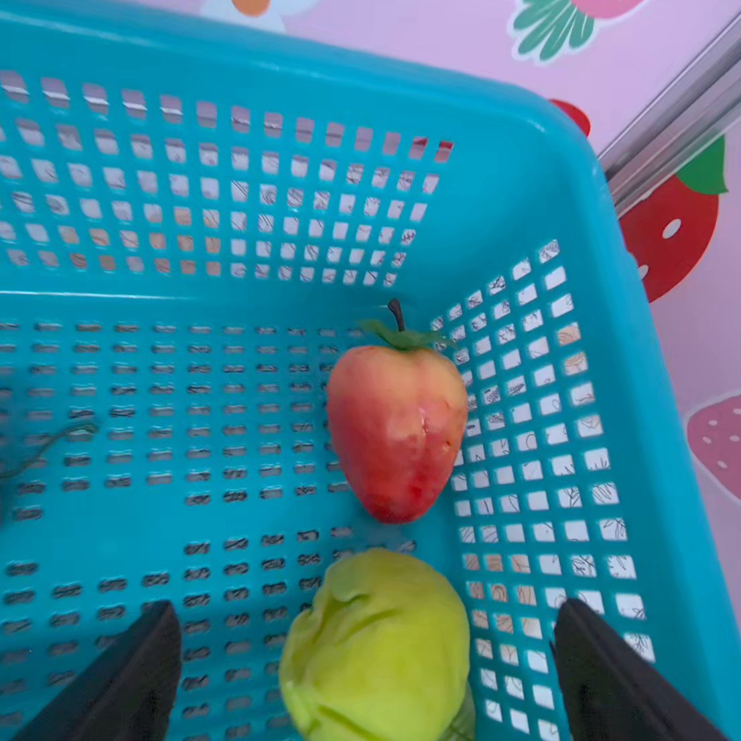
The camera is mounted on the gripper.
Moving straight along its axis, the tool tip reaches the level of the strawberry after 8.7 centimeters.
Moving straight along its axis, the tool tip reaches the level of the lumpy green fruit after 2.8 centimeters.
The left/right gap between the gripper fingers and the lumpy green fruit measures 0.4 centimeters right.
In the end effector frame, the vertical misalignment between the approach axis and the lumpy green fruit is 5.6 centimeters down.
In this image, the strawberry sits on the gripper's right.
